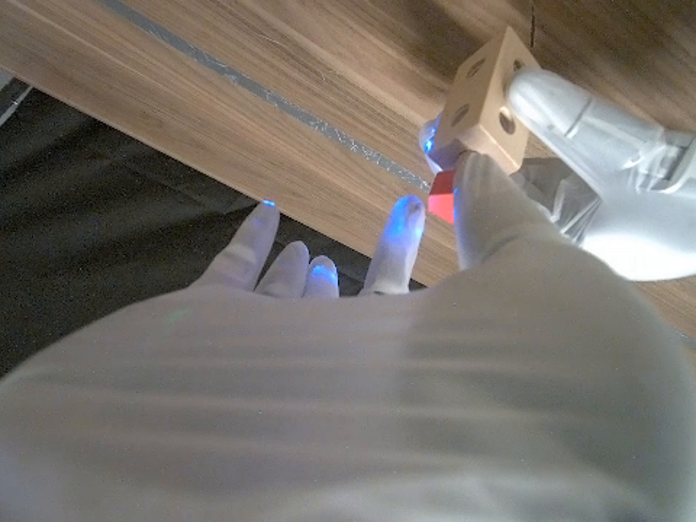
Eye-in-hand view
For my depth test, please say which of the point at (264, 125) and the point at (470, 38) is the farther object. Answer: point at (264, 125)
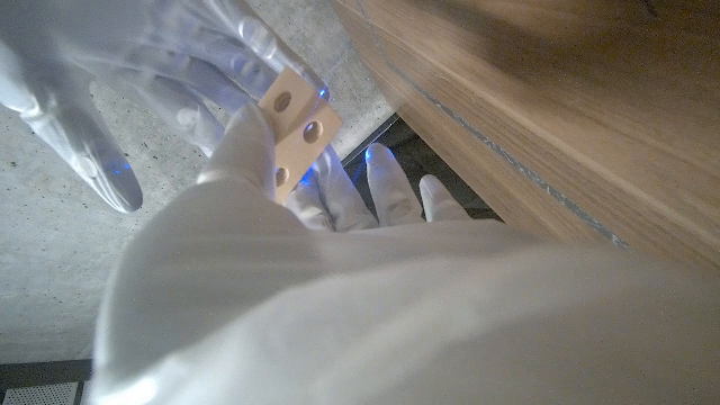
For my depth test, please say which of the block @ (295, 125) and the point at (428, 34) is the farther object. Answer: point at (428, 34)
